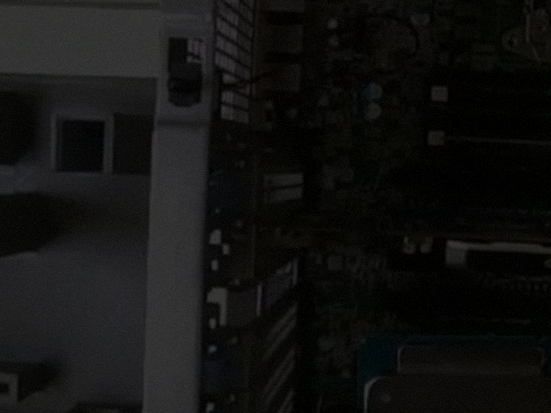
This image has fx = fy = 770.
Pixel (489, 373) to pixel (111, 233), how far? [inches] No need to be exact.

Approximately 12 inches.

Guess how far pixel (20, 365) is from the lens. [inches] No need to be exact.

Approximately 16 inches.

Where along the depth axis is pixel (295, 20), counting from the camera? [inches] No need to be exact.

Approximately 14 inches.

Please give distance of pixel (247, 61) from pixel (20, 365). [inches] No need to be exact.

Approximately 8 inches.

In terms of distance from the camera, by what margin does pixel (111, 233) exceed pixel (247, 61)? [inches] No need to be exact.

Approximately 4 inches.

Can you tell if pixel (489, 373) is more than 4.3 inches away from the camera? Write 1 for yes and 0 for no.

1

